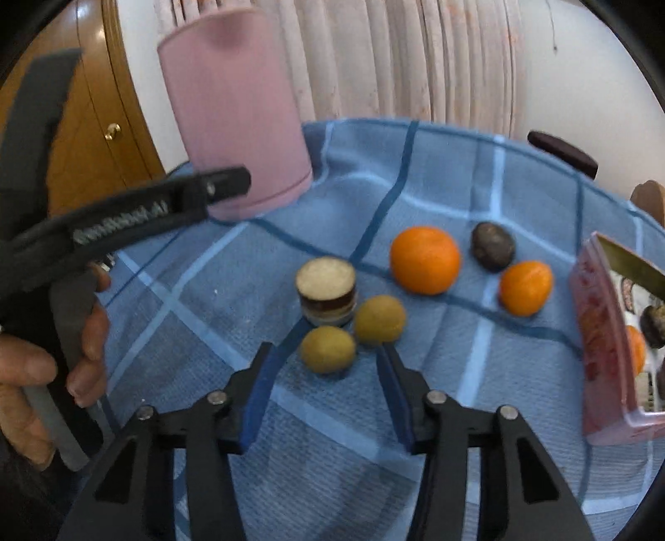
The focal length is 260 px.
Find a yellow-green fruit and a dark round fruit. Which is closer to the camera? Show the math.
Yellow-green fruit: pixel (328, 348), depth ≈ 12.0 cm
Dark round fruit: pixel (493, 245), depth ≈ 15.2 cm
Compare the depths: 12.0 < 15.2
Closer to the camera: yellow-green fruit
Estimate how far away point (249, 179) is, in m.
0.136
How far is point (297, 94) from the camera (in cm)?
75.6
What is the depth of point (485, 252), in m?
0.154
